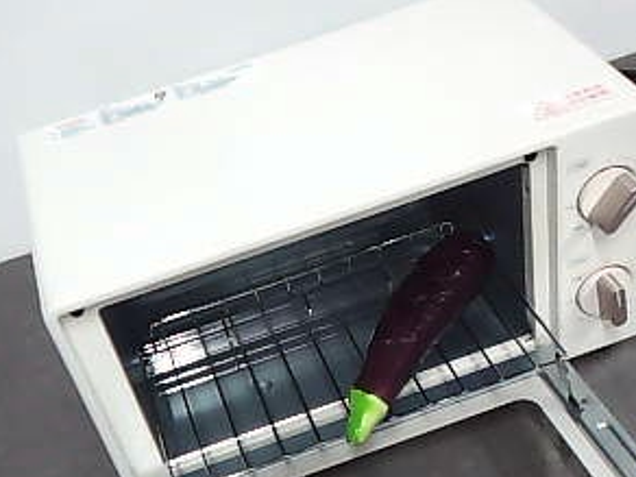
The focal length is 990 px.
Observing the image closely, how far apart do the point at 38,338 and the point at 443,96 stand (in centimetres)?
41.9

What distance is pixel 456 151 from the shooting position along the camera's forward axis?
56.4 cm

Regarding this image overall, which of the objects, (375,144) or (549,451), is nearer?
(375,144)

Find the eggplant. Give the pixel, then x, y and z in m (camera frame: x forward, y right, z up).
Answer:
(421,319), at (0.602, 0.063, -0.049)

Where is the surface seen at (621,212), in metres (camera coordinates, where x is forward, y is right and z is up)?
(0.583, 0.174, 0.014)

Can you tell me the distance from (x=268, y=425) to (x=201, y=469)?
5.4cm

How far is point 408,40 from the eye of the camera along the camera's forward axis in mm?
676

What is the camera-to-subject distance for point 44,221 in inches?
23.00

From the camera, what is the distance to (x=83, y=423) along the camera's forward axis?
0.741 m

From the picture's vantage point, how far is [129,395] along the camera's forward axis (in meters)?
0.570

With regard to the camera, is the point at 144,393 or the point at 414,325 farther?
the point at 144,393

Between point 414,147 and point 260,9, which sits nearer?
point 414,147

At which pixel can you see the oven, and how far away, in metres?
(297, 127), 0.615 metres

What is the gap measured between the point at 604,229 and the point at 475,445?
16.8cm

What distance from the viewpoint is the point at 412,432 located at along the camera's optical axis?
62.6 cm

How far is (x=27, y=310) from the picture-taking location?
866mm

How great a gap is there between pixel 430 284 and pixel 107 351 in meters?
0.203

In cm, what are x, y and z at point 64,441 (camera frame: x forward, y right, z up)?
(73.0, -19.2, -15.3)

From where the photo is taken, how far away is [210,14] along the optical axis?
0.873 meters
